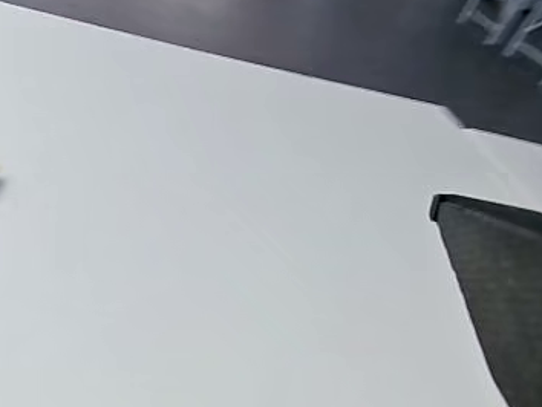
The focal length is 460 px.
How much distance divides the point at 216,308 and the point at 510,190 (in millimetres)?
371

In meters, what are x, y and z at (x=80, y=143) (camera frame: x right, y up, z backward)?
(-0.134, 0.042, -0.311)

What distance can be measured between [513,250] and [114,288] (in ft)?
0.66

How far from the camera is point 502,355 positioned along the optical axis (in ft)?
0.27

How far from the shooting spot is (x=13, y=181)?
0.26 meters

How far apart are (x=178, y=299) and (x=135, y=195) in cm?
8.3

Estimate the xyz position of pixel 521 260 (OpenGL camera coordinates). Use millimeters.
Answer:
(38, -9, -78)

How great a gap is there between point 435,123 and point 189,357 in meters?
0.45

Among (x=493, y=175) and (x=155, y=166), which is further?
(x=493, y=175)

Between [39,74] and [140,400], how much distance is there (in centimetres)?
27.7

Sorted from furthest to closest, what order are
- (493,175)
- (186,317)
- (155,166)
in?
(493,175) → (155,166) → (186,317)

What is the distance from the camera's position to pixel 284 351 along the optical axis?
0.822 ft

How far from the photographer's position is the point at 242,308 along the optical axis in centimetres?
26.1

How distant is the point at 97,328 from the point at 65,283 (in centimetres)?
3.0

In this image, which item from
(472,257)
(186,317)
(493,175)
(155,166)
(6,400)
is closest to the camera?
(472,257)

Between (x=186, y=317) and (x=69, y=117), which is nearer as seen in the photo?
(x=186, y=317)

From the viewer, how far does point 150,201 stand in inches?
11.66

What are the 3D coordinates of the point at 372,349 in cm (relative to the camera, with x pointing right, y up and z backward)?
(5.6, -8.1, -27.5)

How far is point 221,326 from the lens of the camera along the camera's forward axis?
247 millimetres

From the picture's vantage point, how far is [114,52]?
1.388ft

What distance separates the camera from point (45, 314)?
0.696ft

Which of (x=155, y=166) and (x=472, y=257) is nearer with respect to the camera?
(x=472, y=257)

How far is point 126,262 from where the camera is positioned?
252mm
